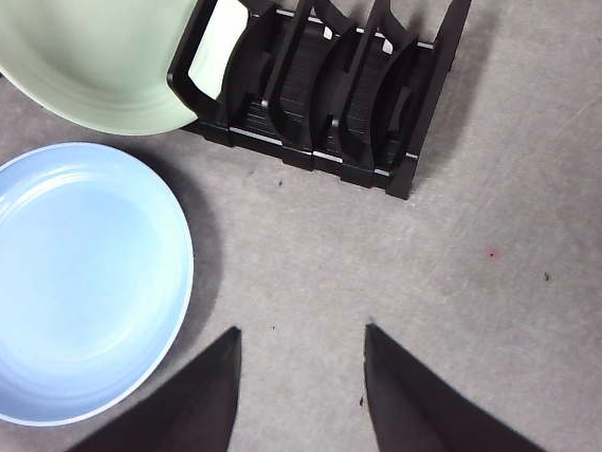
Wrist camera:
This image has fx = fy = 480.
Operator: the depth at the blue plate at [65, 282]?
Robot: Roughly 0.359m.
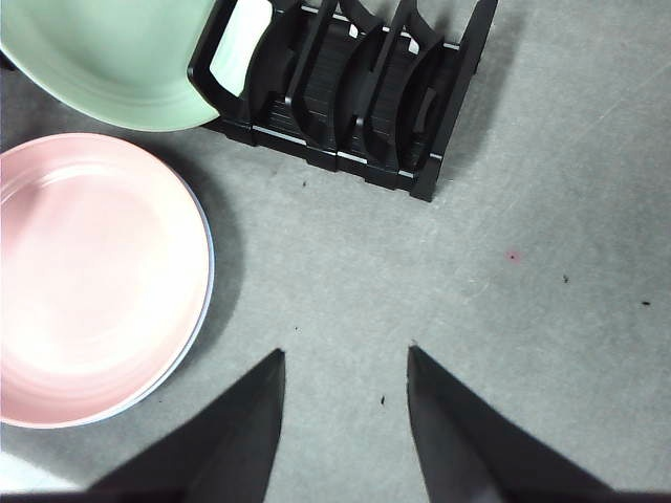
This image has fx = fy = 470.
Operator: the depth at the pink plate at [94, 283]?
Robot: Roughly 0.348m.
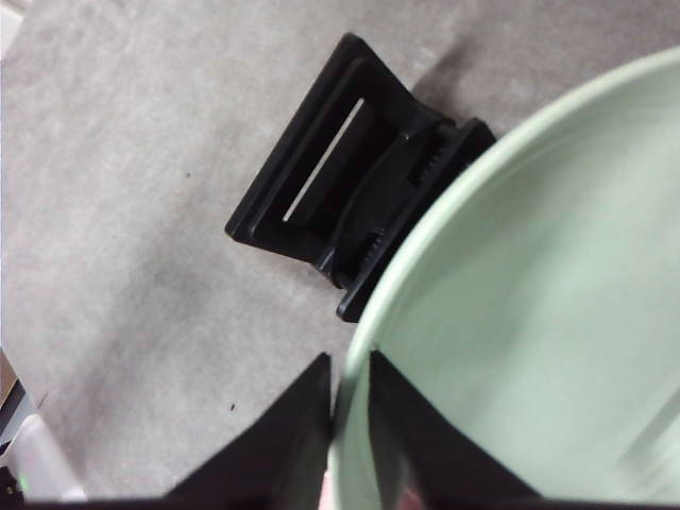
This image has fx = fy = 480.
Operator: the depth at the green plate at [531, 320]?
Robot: Roughly 0.152m.
